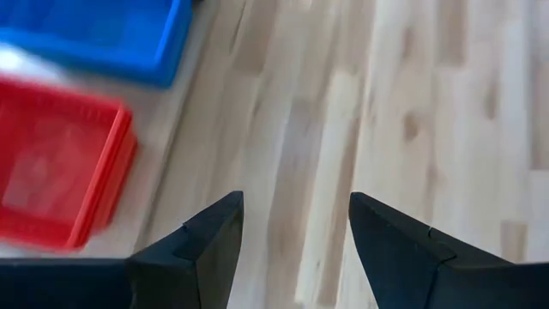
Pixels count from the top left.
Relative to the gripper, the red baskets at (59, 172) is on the left.
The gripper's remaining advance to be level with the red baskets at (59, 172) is 14.6 cm.
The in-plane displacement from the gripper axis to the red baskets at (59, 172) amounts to 21.9 cm to the left and 4.8 cm down.
